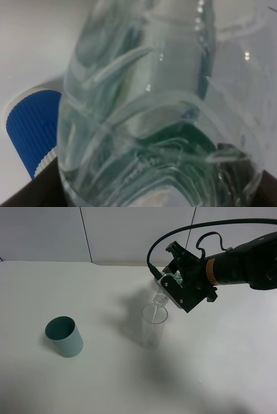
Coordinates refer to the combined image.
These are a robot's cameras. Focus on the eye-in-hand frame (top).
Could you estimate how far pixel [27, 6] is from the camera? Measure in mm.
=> 194
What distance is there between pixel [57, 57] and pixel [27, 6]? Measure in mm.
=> 52
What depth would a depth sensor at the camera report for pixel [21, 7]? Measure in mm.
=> 191
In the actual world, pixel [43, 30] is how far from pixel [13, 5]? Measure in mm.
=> 28
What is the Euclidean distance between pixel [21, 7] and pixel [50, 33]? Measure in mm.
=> 30
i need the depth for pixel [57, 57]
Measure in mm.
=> 238
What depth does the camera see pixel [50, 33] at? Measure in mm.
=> 218
